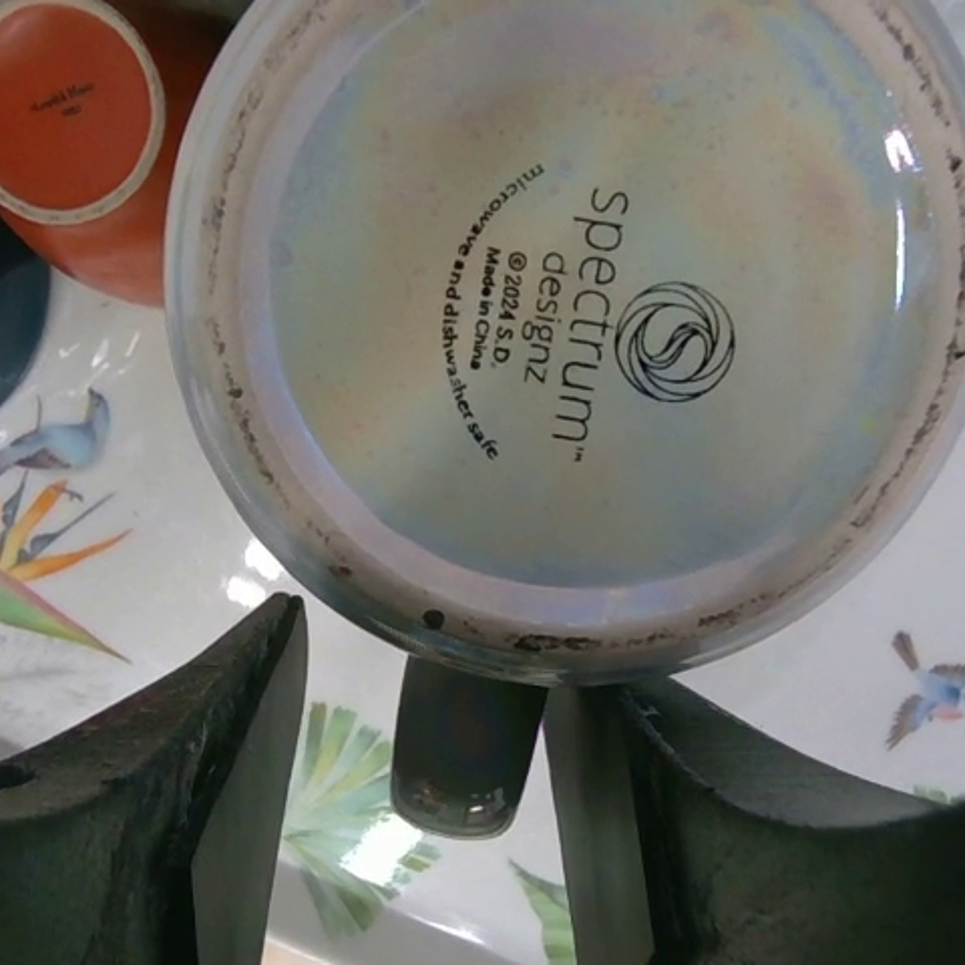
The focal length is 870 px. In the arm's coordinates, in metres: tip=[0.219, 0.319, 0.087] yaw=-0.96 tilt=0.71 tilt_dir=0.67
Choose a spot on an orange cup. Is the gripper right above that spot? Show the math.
Orange cup: at (77, 79)
Going straight down, the gripper lands at: (419, 608)
Offset right in the image: about -0.057 m
Offset up in the image: about 0.089 m
Image right, in the arm's axes = (cos(yaw), sin(yaw)) = (cos(-0.96), sin(-0.96)) = (0.574, -0.819)
Image up, in the arm's axes = (-sin(yaw), cos(yaw)) = (0.819, 0.574)
Move = offset right * image right + offset up * image up = -0.057 * (0.574, -0.819) + 0.089 * (0.819, 0.574) = (0.040, 0.098) m
New position = tip + move = (0.219, 0.319) + (0.040, 0.098) = (0.259, 0.417) m
Length of the move = sqrt(0.040^2 + 0.098^2) = 0.106 m
Lined up (within 0.02 m)? 0.106 >= 0.02, so no
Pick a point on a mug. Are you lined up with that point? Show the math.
Mug: at (582, 252)
Going straight down, the gripper lands at: (419, 608)
Offset right in the image: about 0.021 m
Offset up in the image: about 0.054 m
Image right, in the arm's axes = (cos(yaw), sin(yaw)) = (cos(-0.96), sin(-0.96)) = (0.574, -0.819)
Image up, in the arm's axes = (-sin(yaw), cos(yaw)) = (0.819, 0.574)
Move = offset right * image right + offset up * image up = 0.021 * (0.574, -0.819) + 0.054 * (0.819, 0.574) = (0.056, 0.014) m
New position = tip + move = (0.219, 0.319) + (0.056, 0.014) = (0.275, 0.333) m
Length of the move = sqrt(0.056^2 + 0.014^2) = 0.058 m
Lined up (within 0.02 m)? 0.058 >= 0.02, so no
